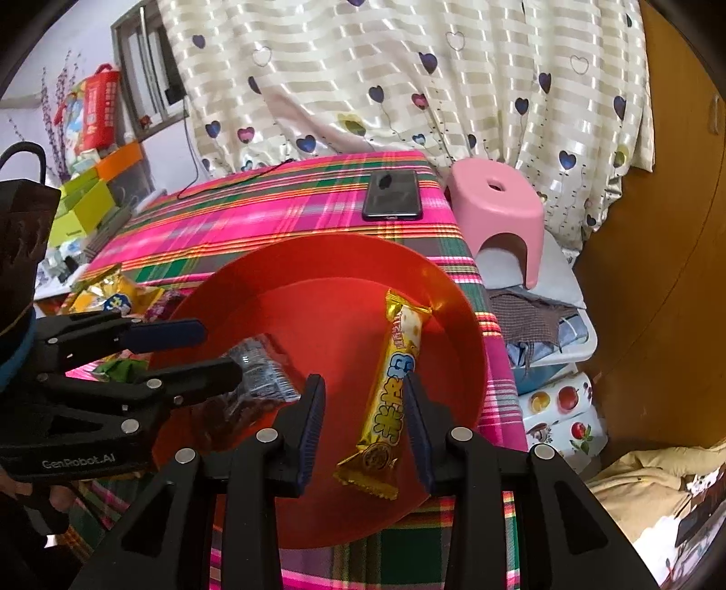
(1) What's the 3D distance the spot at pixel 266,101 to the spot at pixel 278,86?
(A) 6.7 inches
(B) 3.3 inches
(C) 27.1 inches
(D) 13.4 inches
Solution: B
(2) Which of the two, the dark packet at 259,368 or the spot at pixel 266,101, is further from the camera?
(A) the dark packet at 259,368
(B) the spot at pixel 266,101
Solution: B
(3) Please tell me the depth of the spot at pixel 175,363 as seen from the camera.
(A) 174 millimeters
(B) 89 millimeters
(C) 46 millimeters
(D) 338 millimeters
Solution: A
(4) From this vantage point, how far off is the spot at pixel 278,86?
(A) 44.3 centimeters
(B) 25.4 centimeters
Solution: A
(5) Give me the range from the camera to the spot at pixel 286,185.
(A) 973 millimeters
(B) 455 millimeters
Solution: B
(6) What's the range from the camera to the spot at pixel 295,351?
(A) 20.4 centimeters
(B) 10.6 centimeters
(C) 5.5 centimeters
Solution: A
